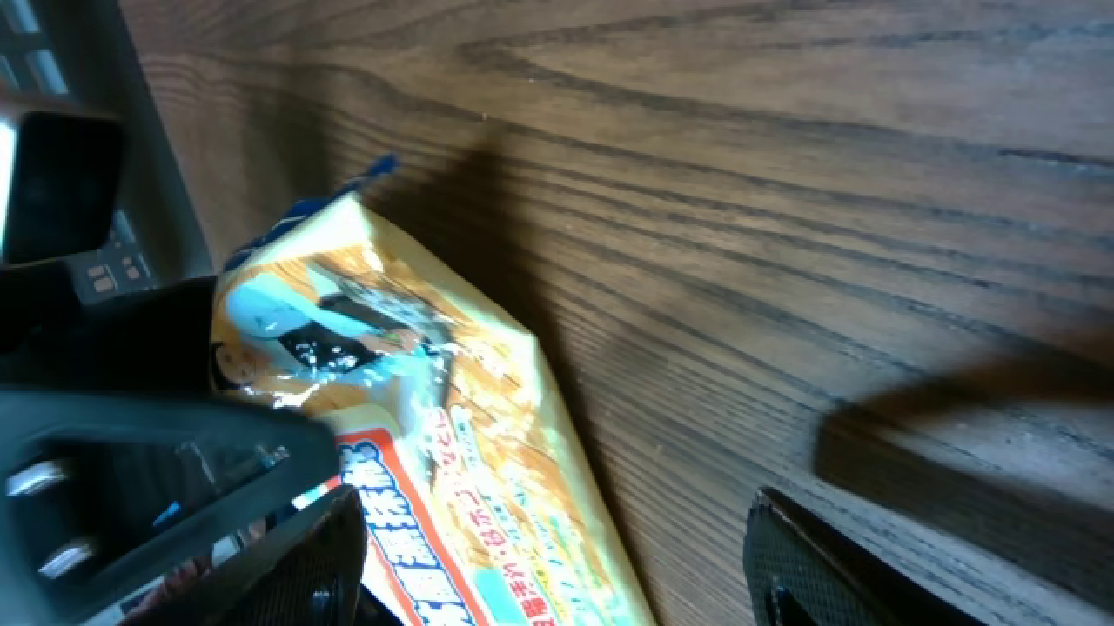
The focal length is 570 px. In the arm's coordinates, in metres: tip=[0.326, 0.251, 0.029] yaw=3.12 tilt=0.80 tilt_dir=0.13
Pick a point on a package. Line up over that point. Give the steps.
Package: at (361, 339)
Spot straight below the gripper: (685, 410)
Gap right in the picture ≈ -0.074 m
Gap up in the picture ≈ -0.002 m
Picture right, in the arm's axes = (cos(yaw), sin(yaw)) = (cos(3.12), sin(3.12)) = (-1.000, 0.022)
Picture up, in the arm's axes = (-sin(yaw), cos(yaw)) = (-0.022, -1.000)
Move = gap right · picture right + gap up · picture up = -0.074 · (-1.000, 0.022) + (-0.002) · (-0.022, -1.000) = (0.074, 0.000) m
Target = tip + move = (0.326, 0.251) + (0.074, 0.000) = (0.400, 0.251) m
Length of the move = √(0.074² + 0.000²) = 0.074 m
Lined up to begin with (within 0.02 m)? 0.074 ≥ 0.02, so no
